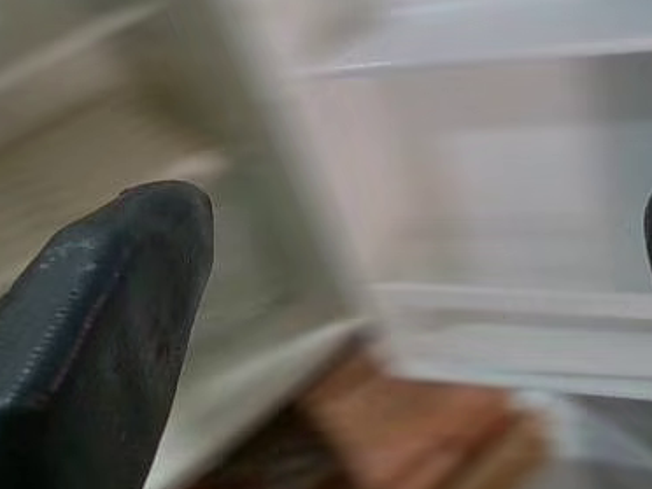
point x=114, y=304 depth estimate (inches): 3
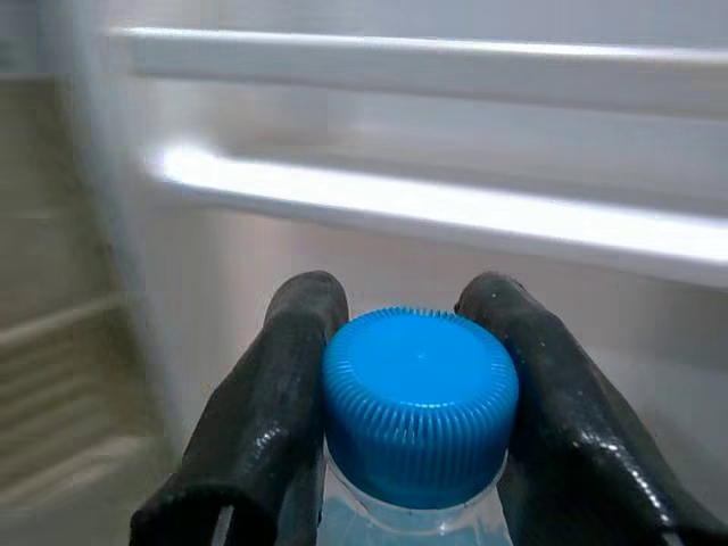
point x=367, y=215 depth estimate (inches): 6
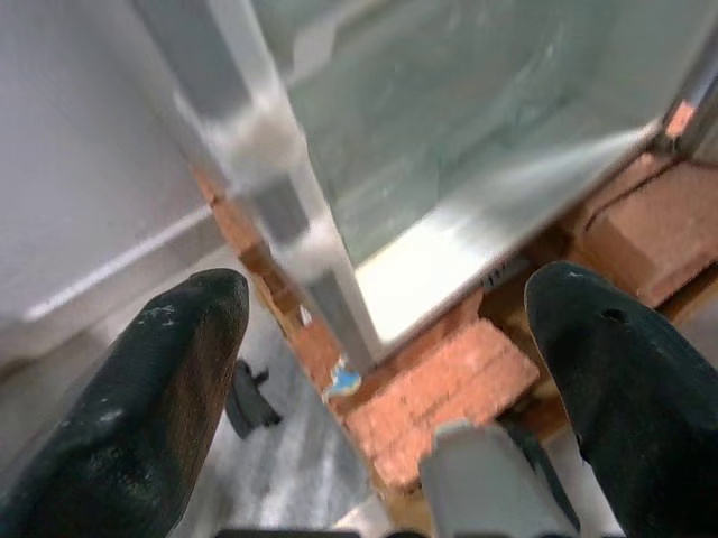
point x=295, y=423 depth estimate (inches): 27
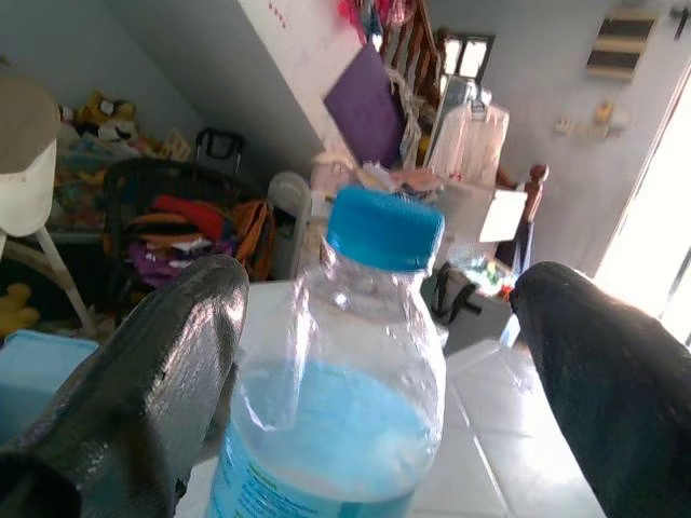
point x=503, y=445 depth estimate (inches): 17
